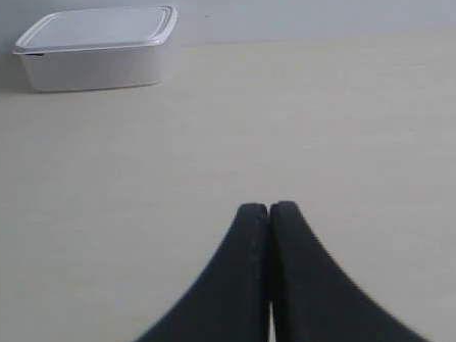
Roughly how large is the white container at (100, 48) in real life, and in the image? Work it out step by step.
Actual span ≈ 18.0 cm
Edges: (14, 54), (166, 45)
Apparent span = √((166 − 14)² + (54 − 45)²) = 152 px
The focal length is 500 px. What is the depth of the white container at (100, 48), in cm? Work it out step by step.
Depth = focal length × actual span ÷ apparent span = 500 × 18.0 ÷ 152 = 59.2 cm
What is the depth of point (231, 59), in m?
0.674
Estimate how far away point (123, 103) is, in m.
0.590
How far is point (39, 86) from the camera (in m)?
0.627
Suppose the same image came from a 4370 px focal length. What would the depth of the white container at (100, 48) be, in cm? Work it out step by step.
Depth = focal length × actual span ÷ apparent span = 4370 × 18.0 ÷ 152 = 517.5 cm
